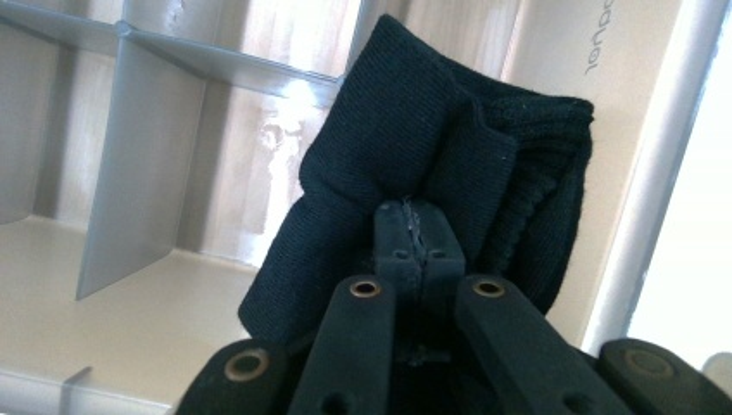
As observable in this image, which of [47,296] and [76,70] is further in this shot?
[76,70]

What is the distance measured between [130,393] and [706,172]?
20.5cm

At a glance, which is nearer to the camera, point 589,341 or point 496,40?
point 589,341

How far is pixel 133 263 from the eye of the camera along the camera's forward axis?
0.124 m

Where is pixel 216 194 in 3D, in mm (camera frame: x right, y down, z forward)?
(-60, -5, 150)

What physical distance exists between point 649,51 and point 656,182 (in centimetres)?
2.7

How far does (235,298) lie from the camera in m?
0.130

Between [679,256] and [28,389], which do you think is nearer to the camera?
[28,389]

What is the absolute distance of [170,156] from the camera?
130 millimetres

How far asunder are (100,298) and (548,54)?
0.499ft

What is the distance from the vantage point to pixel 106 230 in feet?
0.346

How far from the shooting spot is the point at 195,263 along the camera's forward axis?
146 mm

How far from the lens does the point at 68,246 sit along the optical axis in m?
0.133

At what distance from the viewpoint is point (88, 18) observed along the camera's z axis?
0.142 metres

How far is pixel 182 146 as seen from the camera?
0.138 m

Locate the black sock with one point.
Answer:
[415,137]

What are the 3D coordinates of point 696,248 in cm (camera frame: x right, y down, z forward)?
(13.4, 1.6, 15.1)

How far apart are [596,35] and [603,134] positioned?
29 millimetres
